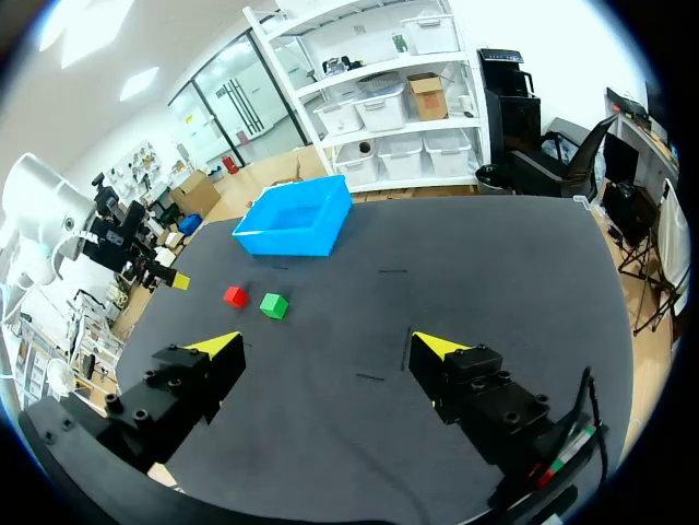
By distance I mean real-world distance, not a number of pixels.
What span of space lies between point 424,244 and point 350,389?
242mm

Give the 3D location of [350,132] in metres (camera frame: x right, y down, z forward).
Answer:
(0.087, -0.803, 1.362)

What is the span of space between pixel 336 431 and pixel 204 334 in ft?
1.092

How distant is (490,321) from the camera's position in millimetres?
228

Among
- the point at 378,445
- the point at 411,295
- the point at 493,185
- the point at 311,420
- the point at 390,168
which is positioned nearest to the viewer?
the point at 378,445

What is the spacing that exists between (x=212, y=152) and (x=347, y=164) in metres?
3.714

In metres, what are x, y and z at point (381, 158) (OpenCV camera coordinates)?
(0.294, -0.637, 1.399)

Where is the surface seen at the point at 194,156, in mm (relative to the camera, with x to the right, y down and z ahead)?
(-2970, -2069, 3864)

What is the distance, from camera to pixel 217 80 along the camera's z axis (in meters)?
2.667

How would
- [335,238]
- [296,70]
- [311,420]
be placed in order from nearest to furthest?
[311,420], [335,238], [296,70]

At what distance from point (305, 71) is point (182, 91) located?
8.831 ft

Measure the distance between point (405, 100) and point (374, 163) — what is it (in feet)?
1.641

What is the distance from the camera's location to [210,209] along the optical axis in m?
3.006

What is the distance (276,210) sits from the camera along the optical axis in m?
0.586

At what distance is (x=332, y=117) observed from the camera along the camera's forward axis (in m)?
1.316

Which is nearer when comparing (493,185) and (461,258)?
(461,258)

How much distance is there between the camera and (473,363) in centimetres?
6.3

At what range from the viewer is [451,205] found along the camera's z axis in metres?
0.384

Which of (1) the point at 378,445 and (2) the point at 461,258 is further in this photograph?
(2) the point at 461,258

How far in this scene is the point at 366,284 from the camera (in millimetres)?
343

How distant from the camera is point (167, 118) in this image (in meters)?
3.270

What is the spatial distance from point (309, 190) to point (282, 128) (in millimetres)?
3384
